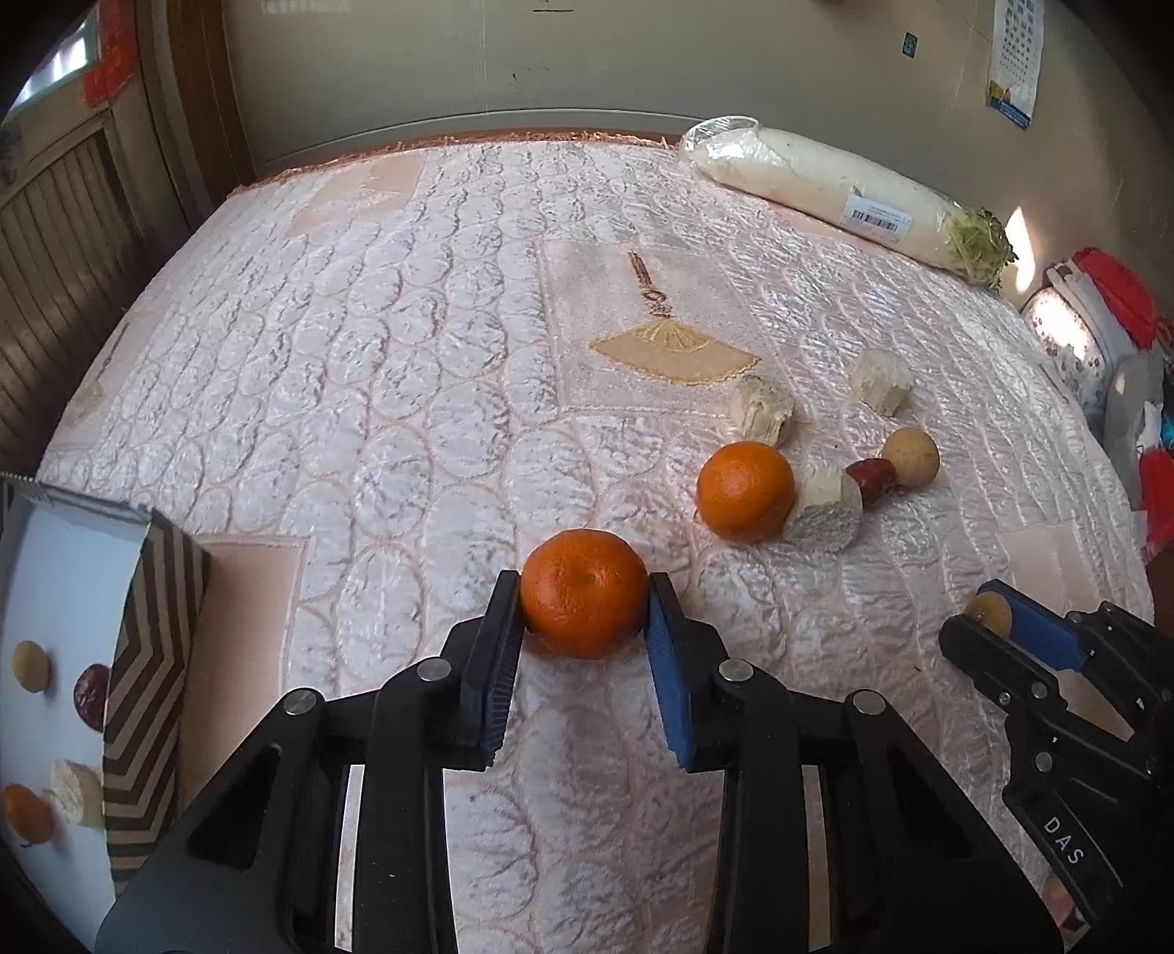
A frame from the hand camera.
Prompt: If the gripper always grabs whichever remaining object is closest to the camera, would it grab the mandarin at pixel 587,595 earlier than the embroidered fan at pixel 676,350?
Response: yes

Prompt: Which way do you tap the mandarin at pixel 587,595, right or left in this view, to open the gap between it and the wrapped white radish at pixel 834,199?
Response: left

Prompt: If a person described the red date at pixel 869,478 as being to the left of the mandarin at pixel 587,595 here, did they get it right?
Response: no

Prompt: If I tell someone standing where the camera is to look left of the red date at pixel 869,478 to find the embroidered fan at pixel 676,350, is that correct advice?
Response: yes

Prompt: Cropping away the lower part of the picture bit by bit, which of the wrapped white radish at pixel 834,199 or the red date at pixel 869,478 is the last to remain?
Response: the wrapped white radish

